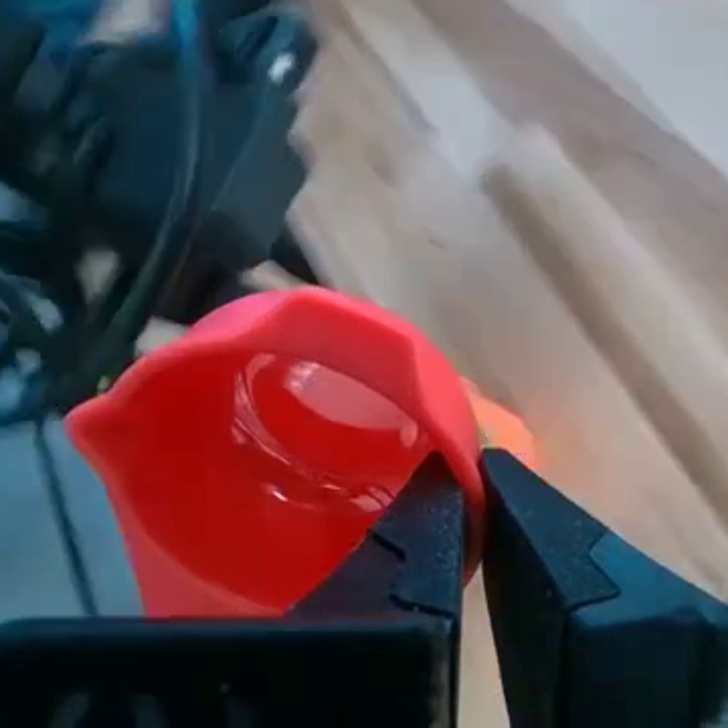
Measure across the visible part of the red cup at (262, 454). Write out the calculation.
Actual size ≈ 6.5 cm
Opposite edges: (106, 484), (472, 416)
Apparent size = sqrt((472 - 106)^2 + (484 - 416)^2) = 372 px
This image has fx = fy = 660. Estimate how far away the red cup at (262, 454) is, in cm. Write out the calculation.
Distance = focal length * actual size / apparent size = 660 * 6.5 / 372 = 11.5 cm
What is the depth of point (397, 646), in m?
0.03
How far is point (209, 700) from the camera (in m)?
0.04
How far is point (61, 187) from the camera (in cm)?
21.2
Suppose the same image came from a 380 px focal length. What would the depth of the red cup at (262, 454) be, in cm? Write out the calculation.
Distance = focal length * actual size / apparent size = 380 * 6.5 / 372 = 6.6 cm
